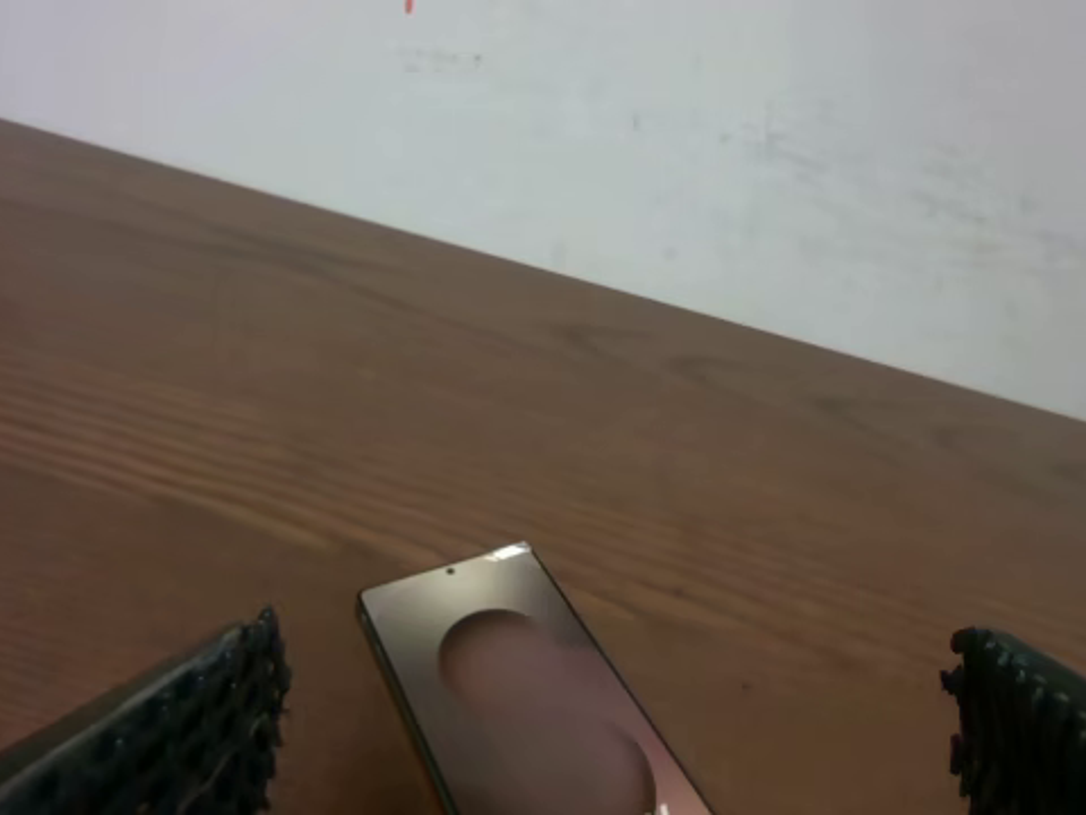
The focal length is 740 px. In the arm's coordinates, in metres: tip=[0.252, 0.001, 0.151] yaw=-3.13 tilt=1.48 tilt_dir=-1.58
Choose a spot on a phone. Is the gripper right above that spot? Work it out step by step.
Phone: pixel (539, 743)
Going straight down, the gripper lands: below the image
Offset right in the image: about 0.009 m
Offset up in the image: about 0.092 m
Image right, in the arm's axes = (cos(yaw), sin(yaw)) = (cos(-3.13), sin(-3.13)) = (-1.000, -0.012)
Image up, in the arm's axes = (-sin(yaw), cos(yaw)) = (0.012, -1.000)
Move = offset right * image right + offset up * image up = 0.009 * (-1.000, -0.012) + 0.092 * (0.012, -1.000) = (-0.008, -0.092) m
Target = tip + move = (0.252, 0.001) + (-0.008, -0.092) = (0.244, -0.091) m
Length of the move = sqrt((-0.008)^2 + (-0.092)^2) = 0.092 m
Lined up (within 0.02 m)? 0.092 >= 0.02, so no
